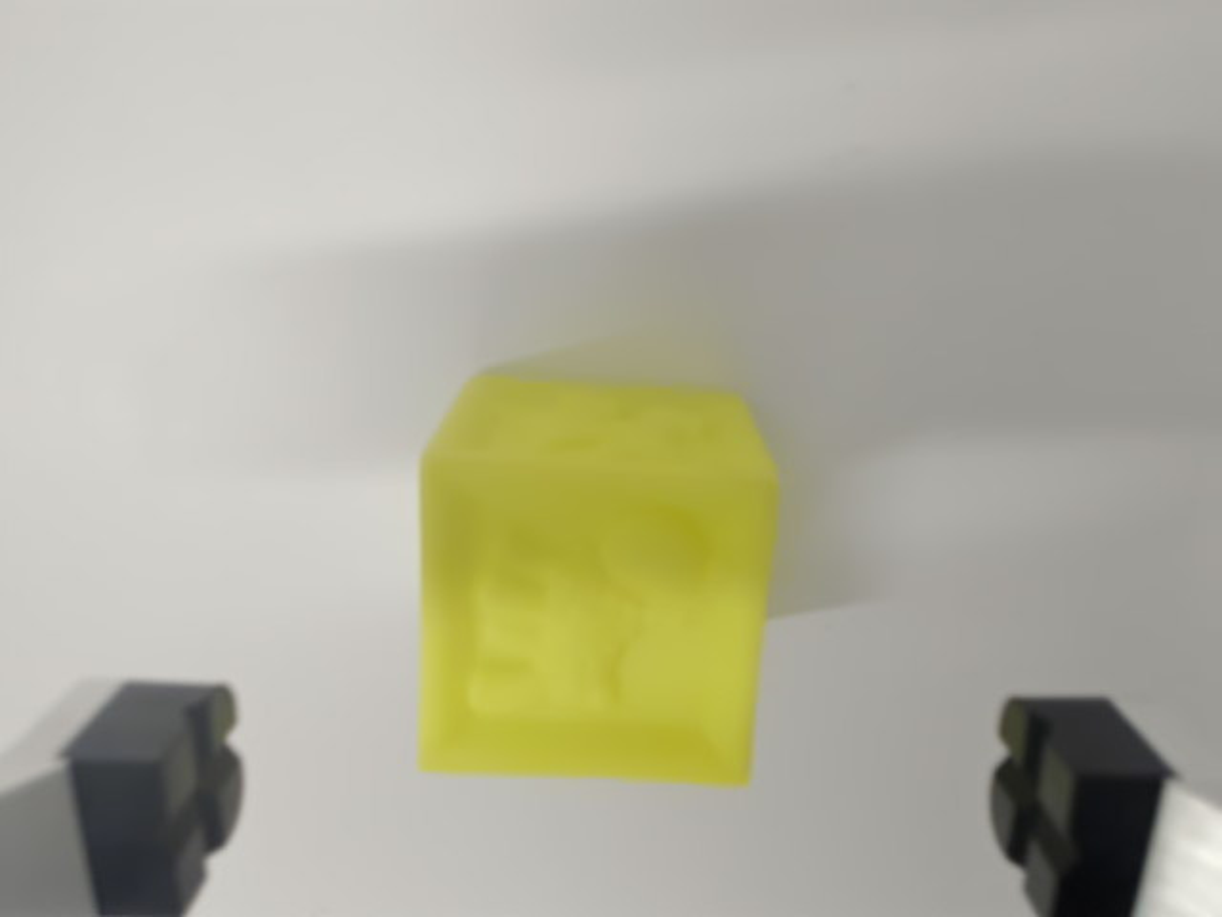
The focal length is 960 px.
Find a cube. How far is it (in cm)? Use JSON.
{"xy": [600, 516], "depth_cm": 14.8}
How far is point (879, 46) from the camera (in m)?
0.174
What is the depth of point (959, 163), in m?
0.180
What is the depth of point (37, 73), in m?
0.176
